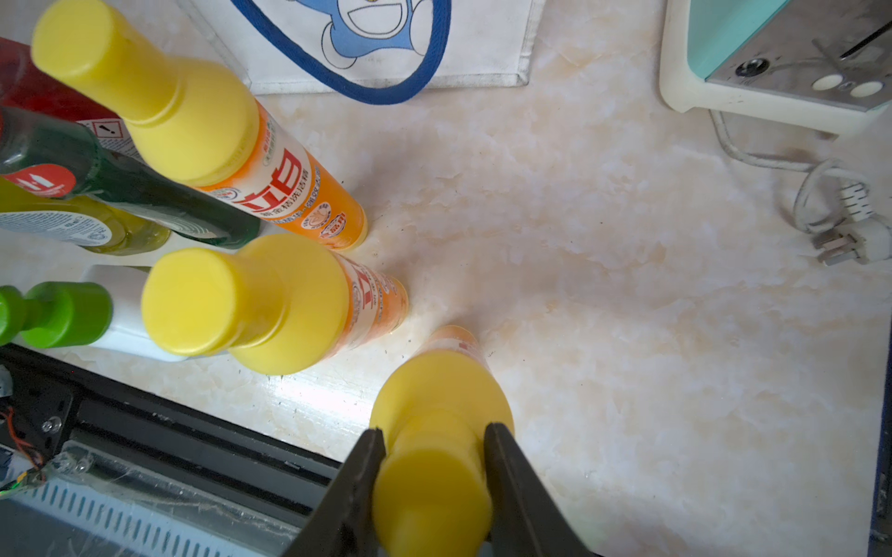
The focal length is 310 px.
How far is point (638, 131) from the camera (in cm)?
32.2
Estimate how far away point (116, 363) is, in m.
0.337
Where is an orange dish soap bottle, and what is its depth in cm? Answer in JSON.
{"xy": [280, 302], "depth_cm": 10.2}
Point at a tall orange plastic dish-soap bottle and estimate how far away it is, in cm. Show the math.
Pixel: (206, 134)
Edge pixels: (161, 174), (241, 83)
Size in pixels = sqrt((241 - 161)^2 + (174 - 83)^2) = 121 px
True size: about 5.1 cm
Distance = focal length * true size / size in pixels = 310 * 5.1 / 121 = 13.1 cm
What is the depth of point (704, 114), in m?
0.318
